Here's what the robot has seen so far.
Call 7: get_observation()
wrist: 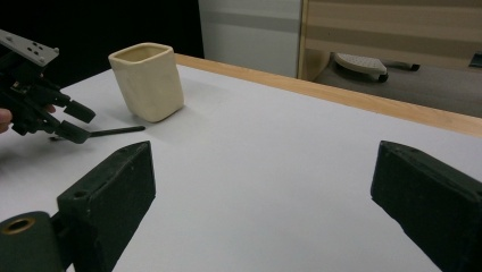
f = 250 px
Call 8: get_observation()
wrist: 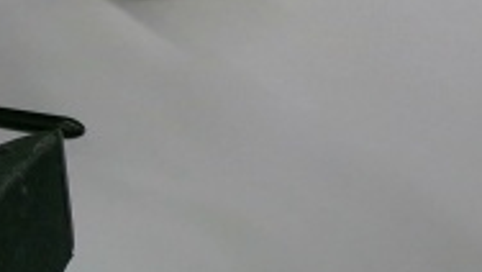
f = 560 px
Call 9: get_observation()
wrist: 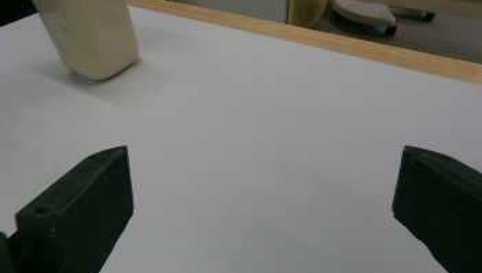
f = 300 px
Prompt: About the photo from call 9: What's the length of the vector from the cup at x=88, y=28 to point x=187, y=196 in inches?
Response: I get 8.8 inches.

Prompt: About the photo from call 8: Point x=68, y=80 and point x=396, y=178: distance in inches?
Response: I get 7.2 inches.

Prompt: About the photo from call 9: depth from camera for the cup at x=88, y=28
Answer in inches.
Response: Its depth is about 12.7 inches.

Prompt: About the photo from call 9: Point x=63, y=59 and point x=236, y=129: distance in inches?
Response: Roughly 9.7 inches.

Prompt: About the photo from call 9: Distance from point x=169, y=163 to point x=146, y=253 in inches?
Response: The distance is about 3.3 inches.

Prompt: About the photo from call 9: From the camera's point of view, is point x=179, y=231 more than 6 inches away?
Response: Yes.

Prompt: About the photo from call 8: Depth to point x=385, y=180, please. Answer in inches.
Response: Around 10.7 inches.

